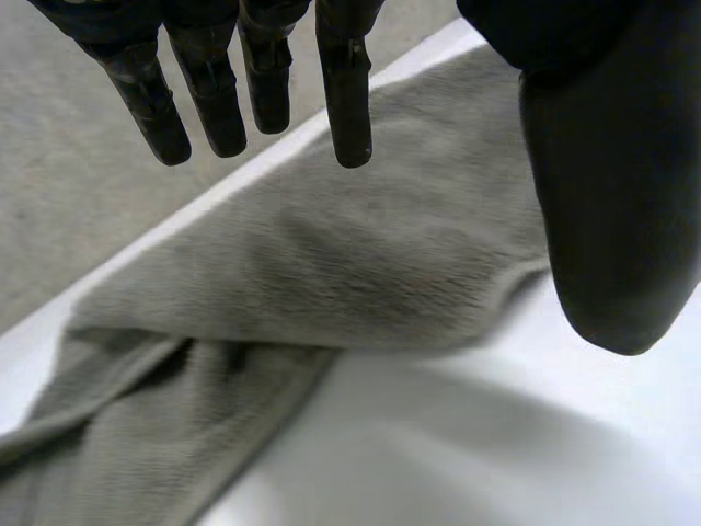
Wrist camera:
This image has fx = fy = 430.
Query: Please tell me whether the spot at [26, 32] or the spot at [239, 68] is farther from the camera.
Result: The spot at [239, 68]
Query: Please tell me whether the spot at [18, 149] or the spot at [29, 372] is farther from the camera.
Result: The spot at [18, 149]
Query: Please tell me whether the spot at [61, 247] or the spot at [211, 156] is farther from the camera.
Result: The spot at [211, 156]
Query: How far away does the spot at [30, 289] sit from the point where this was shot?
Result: 525 millimetres
